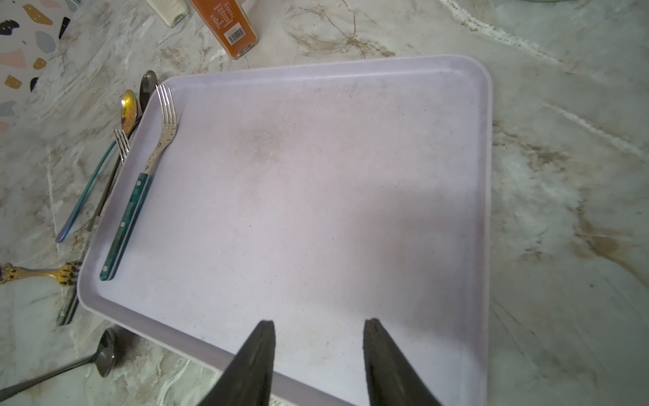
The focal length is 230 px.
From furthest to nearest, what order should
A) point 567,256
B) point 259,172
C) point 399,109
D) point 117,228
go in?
point 117,228, point 259,172, point 399,109, point 567,256

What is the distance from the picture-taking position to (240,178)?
0.233m

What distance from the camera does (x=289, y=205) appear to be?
8.22 inches

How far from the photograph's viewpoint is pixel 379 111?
0.208 m

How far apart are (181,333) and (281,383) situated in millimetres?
105

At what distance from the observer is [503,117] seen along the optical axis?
0.177 metres

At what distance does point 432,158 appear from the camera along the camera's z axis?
0.600 ft

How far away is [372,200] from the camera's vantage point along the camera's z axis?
188mm

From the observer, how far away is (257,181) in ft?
0.743

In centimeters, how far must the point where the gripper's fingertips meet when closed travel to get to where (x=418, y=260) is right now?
10.1

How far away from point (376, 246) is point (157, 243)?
0.228m

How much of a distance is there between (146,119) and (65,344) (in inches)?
9.95

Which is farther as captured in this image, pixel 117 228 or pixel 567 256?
pixel 117 228

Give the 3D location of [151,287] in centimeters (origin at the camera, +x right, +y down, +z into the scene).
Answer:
(-17.0, 8.0, 23.0)

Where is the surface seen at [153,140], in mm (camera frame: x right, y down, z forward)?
(-213, -73, 291)

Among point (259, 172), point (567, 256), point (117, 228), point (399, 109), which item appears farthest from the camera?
point (117, 228)

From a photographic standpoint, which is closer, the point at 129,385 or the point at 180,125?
the point at 129,385

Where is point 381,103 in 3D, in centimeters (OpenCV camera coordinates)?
(5.7, -8.4, 21.0)

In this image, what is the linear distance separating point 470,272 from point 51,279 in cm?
45.9

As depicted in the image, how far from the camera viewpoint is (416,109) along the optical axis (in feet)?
0.649

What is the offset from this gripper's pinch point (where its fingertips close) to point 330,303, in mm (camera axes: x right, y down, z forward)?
(7, 22, 81)

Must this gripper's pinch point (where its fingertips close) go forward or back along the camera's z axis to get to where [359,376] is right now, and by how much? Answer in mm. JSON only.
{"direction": "forward", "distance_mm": 62}

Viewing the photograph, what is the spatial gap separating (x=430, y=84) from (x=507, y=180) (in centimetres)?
9.7

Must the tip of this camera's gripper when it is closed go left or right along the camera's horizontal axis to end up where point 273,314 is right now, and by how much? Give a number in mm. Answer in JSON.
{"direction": "left", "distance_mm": 38}

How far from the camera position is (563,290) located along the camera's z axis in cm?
14.0

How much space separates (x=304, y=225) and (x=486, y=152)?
146 millimetres

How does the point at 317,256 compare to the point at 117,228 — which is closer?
the point at 317,256
